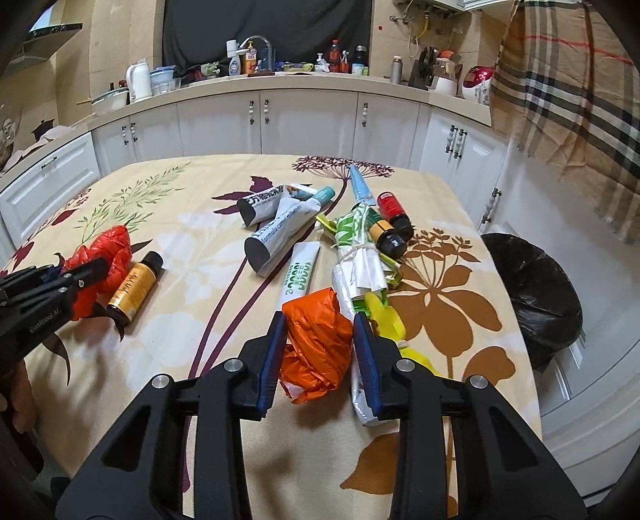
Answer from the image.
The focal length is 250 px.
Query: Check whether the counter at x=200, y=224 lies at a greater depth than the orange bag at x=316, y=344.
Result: yes
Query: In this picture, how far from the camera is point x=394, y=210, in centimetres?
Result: 25 cm
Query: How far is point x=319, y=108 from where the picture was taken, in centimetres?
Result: 96 cm
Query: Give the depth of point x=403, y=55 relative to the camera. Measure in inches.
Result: 44 in
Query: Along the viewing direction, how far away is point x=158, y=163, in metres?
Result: 0.44 m
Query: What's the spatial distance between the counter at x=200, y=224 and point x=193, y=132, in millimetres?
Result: 1073 mm
